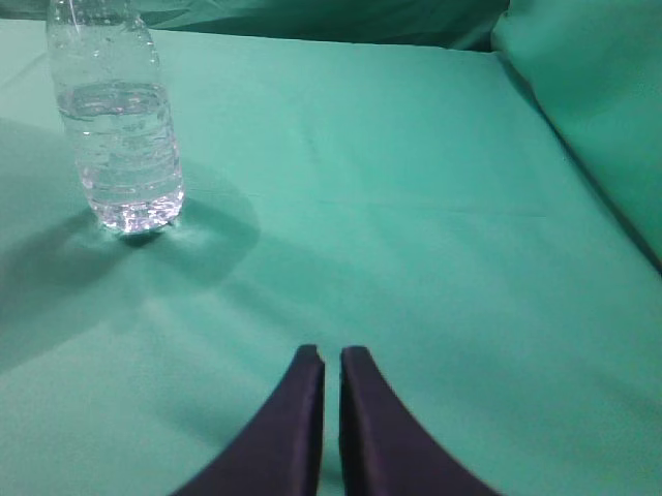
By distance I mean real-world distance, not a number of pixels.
Euclidean the spot at pixel (26, 407)–the spot at pixel (120, 43) = 186 mm
extra depth of the spot at pixel (26, 407) over the spot at pixel (400, 416) = 159 mm
camera range to the spot at pixel (120, 43) = 266 mm
which nearer the spot at pixel (481, 273) or the spot at pixel (420, 178) = the spot at pixel (481, 273)
dist the spot at pixel (14, 120) to the spot at pixel (420, 178) = 361 mm
the spot at pixel (14, 120)/the spot at pixel (246, 212) farther from lens = the spot at pixel (14, 120)
distance the spot at pixel (481, 273) to the spot at pixel (400, 416) = 251 mm
